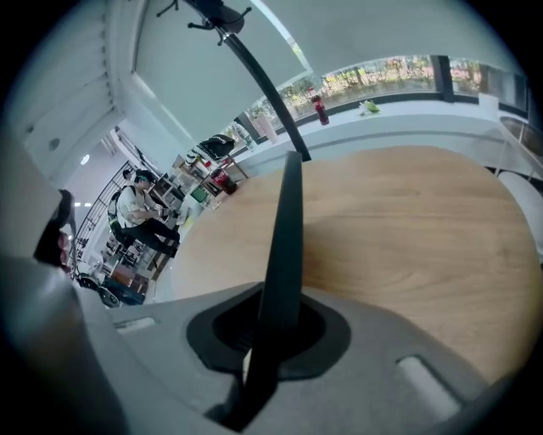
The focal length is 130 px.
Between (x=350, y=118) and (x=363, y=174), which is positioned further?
(x=350, y=118)

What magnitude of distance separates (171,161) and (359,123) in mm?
2935

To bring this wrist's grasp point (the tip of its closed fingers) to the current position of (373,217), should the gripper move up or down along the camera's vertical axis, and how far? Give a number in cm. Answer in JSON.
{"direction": "up", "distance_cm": 5.2}

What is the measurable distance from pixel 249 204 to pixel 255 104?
1.183m

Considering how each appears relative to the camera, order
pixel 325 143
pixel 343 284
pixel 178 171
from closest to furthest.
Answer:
1. pixel 343 284
2. pixel 178 171
3. pixel 325 143

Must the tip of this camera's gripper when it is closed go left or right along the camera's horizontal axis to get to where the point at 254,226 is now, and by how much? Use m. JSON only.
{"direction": "left", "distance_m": 0.034}

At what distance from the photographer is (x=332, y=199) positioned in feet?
0.722

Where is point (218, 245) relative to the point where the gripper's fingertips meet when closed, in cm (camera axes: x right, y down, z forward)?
(-14.0, 2.6, 22.7)

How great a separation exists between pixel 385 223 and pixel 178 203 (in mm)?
3737

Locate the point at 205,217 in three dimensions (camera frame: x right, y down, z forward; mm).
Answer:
(-299, 6, 543)

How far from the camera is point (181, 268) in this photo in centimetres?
38.3

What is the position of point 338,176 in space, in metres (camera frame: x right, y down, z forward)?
(0.141, -0.086, 0.249)

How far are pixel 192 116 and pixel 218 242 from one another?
182.2 cm

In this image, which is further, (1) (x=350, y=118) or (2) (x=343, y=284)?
(1) (x=350, y=118)

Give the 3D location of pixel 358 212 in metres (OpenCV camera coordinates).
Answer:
(0.133, -0.006, 0.174)

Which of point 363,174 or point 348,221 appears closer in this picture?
point 348,221

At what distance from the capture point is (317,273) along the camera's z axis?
0.155 m

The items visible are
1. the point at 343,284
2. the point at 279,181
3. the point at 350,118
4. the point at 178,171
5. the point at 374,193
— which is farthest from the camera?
the point at 350,118

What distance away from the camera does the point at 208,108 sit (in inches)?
41.82

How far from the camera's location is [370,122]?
0.506 meters

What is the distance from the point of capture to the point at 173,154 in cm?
180.2

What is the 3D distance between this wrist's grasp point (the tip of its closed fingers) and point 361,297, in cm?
11.0

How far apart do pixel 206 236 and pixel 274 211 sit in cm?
27.4

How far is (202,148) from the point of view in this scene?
37.19 inches

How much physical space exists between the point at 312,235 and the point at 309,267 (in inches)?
2.02

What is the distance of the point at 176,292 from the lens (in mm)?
302

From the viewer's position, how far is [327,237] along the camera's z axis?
0.180m
